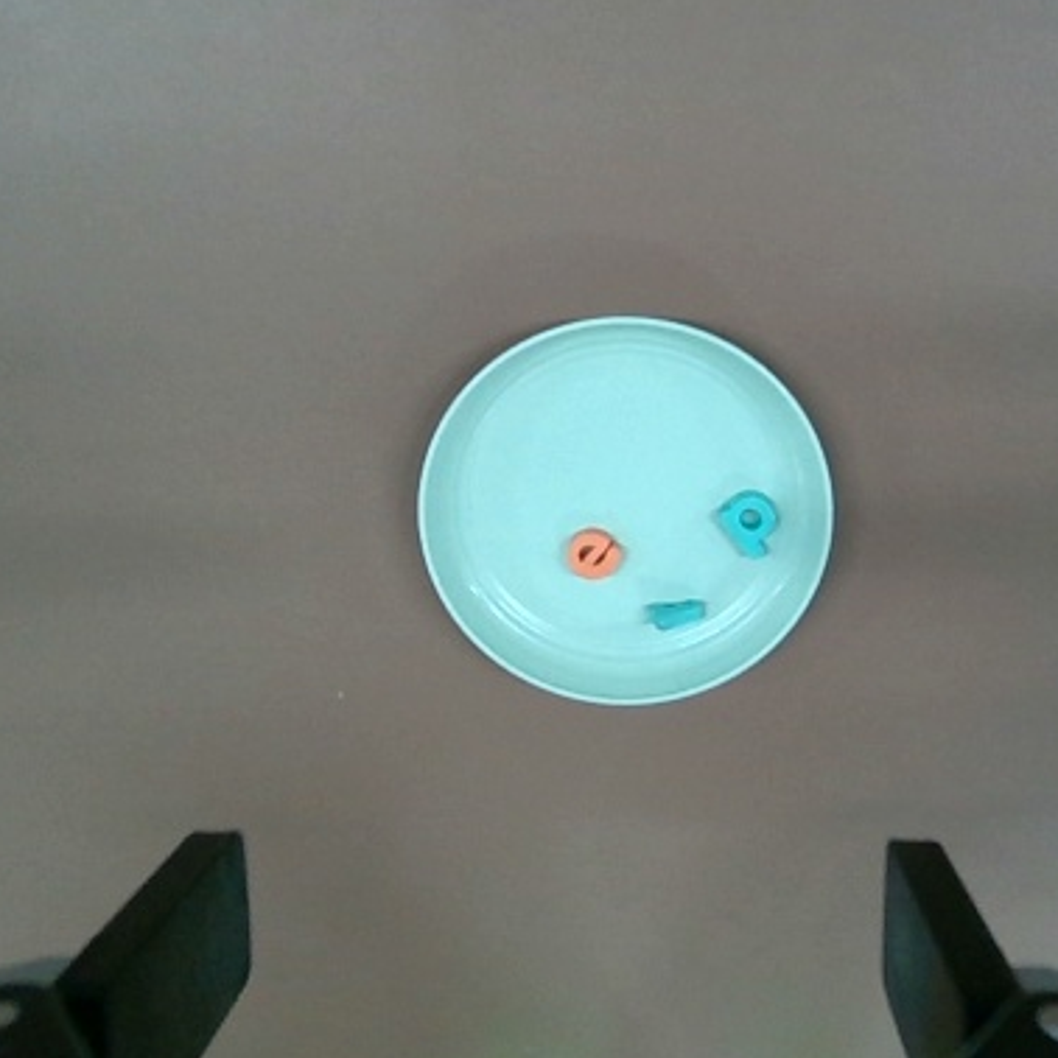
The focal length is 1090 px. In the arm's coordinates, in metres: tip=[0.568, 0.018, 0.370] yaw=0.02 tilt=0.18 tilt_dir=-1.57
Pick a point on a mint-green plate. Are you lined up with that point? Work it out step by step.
Mint-green plate: pixel (625, 424)
Going straight down, the gripper lands at: (619, 371)
Error right in the image ≈ 0.002 m
Error up in the image ≈ -0.026 m
Image right, in the arm's axes = (cos(yaw), sin(yaw)) = (cos(0.02), sin(0.02)) = (1.000, 0.020)
Image up, in the arm's axes = (-sin(yaw), cos(yaw)) = (-0.020, 1.000)
Move = error right × image right + error up × image up = 0.002 × (1.000, 0.020) + (-0.026) × (-0.020, 1.000) = (0.003, -0.026) m
New position = tip + move = (0.568, 0.018) + (0.003, -0.026) = (0.571, -0.008) m
Distance to move = √(0.003² + (-0.026)²) = 0.026 m
Lined up (within 0.02 m)? 0.026 ≥ 0.02, so no
